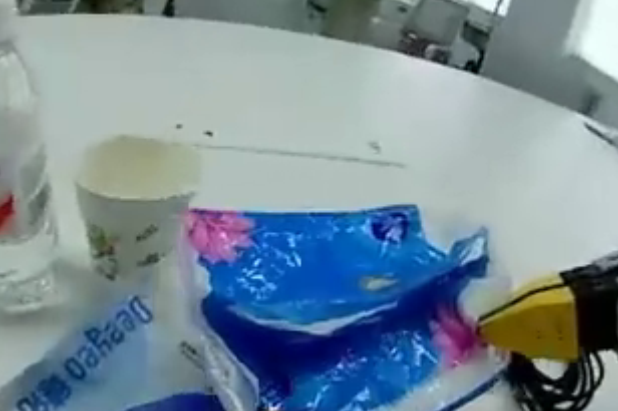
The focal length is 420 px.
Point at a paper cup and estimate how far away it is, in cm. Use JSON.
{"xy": [137, 183], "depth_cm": 21.8}
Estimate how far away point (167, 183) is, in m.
0.221
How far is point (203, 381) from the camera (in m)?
0.206
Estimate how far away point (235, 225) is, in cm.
15.6
